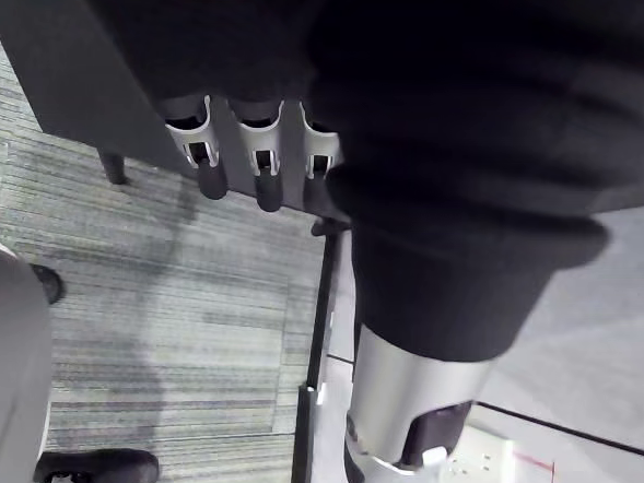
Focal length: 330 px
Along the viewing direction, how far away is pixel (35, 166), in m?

0.519 meters

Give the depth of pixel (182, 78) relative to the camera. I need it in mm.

65 millimeters

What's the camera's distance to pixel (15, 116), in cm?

51.7 centimeters

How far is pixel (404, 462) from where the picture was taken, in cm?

8.7 centimeters

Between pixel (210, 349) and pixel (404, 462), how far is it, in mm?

601 millimeters

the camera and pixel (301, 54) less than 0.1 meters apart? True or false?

True

